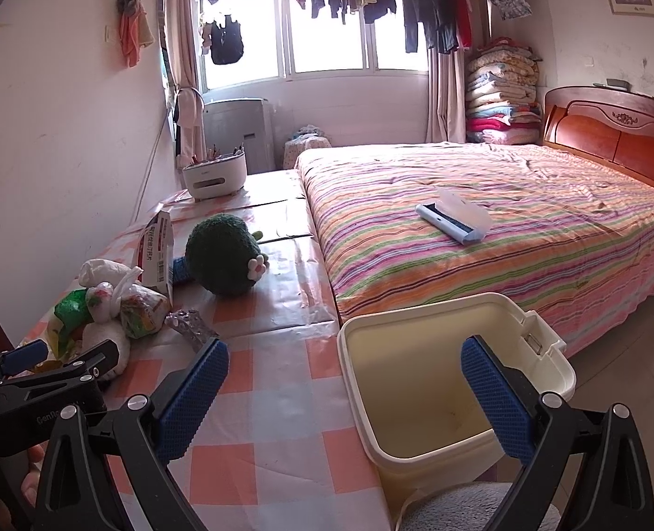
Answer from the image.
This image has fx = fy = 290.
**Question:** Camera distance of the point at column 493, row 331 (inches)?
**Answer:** 12.3 inches

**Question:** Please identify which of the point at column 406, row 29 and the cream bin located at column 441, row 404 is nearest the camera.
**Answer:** the cream bin located at column 441, row 404

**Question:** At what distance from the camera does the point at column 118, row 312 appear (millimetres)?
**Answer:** 288 millimetres

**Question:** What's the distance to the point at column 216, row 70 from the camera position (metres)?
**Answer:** 2.175 metres

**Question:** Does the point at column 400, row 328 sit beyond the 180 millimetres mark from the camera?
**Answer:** yes

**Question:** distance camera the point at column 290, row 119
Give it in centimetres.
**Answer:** 246.5 centimetres

